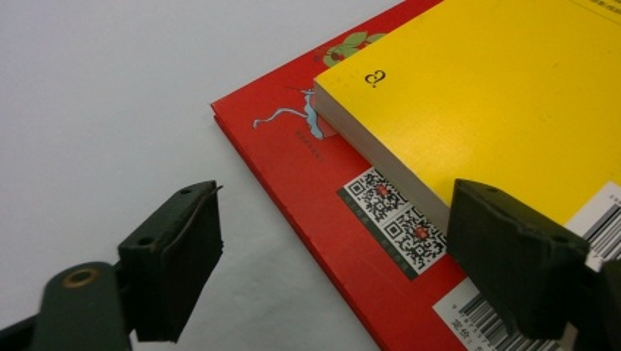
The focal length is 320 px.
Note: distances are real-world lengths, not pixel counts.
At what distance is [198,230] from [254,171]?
60mm

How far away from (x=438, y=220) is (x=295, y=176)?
0.055 meters

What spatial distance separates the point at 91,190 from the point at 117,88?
6.3cm

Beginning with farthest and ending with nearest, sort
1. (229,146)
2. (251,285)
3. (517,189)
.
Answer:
(229,146) > (251,285) > (517,189)

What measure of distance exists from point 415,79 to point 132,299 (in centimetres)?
11.6

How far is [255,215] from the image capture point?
0.132 metres

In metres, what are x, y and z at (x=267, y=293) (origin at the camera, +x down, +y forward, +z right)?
(0.044, 0.117, -0.015)

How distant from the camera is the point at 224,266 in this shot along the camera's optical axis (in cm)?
12.3

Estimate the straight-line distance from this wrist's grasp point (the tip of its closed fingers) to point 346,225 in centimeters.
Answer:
1.2

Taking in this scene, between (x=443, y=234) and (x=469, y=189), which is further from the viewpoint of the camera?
(x=443, y=234)

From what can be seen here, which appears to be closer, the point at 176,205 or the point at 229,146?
the point at 176,205

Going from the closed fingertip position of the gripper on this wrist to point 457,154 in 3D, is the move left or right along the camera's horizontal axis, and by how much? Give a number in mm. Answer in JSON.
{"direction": "right", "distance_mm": 40}

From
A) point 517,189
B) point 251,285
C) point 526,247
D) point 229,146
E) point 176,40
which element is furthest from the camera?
point 176,40

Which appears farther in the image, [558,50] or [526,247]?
[558,50]

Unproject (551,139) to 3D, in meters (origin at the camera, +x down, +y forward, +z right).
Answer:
(-0.012, 0.108, 0.083)

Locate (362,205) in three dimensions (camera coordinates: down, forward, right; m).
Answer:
(0.011, 0.117, 0.020)

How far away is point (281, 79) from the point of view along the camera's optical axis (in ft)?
0.497

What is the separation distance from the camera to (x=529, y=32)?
13.3 centimetres

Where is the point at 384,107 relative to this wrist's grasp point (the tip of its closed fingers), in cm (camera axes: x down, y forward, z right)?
(-3.2, 0.5, 1.7)

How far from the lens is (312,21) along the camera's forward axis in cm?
19.0

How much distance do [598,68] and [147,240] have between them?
0.165m

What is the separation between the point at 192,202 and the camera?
80 mm

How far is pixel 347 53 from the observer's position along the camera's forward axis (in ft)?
0.516

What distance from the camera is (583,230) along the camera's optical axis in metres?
0.090

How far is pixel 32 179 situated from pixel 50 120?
35 mm

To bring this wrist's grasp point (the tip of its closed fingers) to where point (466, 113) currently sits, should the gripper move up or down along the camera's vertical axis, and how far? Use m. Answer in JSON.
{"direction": "up", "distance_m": 0.029}

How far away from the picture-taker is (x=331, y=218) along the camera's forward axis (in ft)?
0.381
